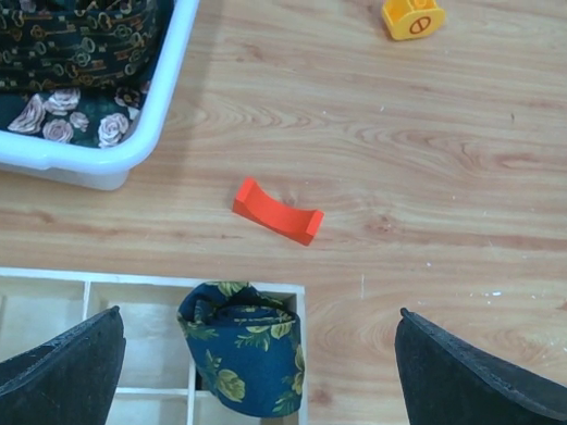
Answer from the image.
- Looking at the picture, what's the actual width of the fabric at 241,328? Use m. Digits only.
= 0.07
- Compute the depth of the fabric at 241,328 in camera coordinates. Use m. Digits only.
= 0.28
